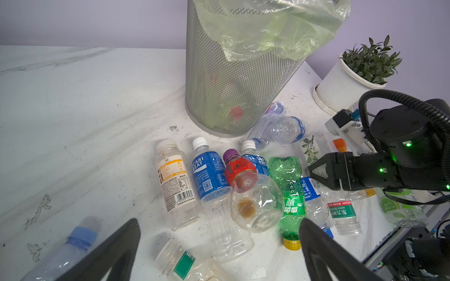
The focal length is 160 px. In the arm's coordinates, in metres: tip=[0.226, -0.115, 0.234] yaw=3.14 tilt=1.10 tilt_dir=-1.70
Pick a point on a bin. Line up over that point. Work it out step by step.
Bin: pixel (231, 85)
Where the gripper would land: (187, 249)
Error right in the image ≈ 0.039 m
Error up in the image ≈ 0.214 m
Image right, in the arm's axes = (cos(yaw), sin(yaw)) = (cos(3.14), sin(3.14)) = (-1.000, 0.002)
Image up, in the arm's axes = (-sin(yaw), cos(yaw)) = (-0.002, -1.000)
Move = error right × image right + error up × image up = 0.039 × (-1.000, 0.002) + 0.214 × (-0.002, -1.000) = (-0.039, -0.214) m
Target = tip + move = (0.226, -0.115) + (-0.039, -0.214) = (0.187, -0.329) m
Distance to move = √((-0.039)² + (-0.214)²) = 0.218 m
Already lined up (within 0.02 m)? 0.218 ≥ 0.02, so no
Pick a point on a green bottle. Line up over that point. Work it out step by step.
Green bottle: pixel (289, 190)
Where the gripper would land: (187, 249)
Error right in the image ≈ 0.164 m
Error up in the image ≈ 0.078 m
Image right, in the arm's axes = (cos(yaw), sin(yaw)) = (cos(3.14), sin(3.14)) = (-1.000, 0.002)
Image up, in the arm's axes = (-sin(yaw), cos(yaw)) = (-0.002, -1.000)
Move = error right × image right + error up × image up = 0.164 × (-1.000, 0.002) + 0.078 × (-0.002, -1.000) = (-0.164, -0.078) m
Target = tip + move = (0.226, -0.115) + (-0.164, -0.078) = (0.062, -0.193) m
Distance to move = √((-0.164)² + (-0.078)²) = 0.182 m
Already lined up (within 0.02 m)? 0.182 ≥ 0.02, so no
